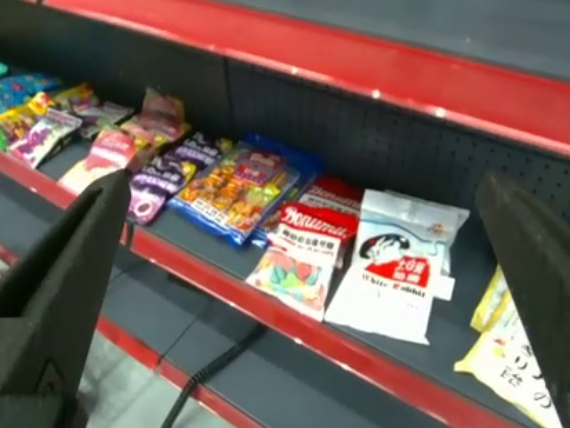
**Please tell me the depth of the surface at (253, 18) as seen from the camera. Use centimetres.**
37.3

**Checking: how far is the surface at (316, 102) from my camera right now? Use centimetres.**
77.7

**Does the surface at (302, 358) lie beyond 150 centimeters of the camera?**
no

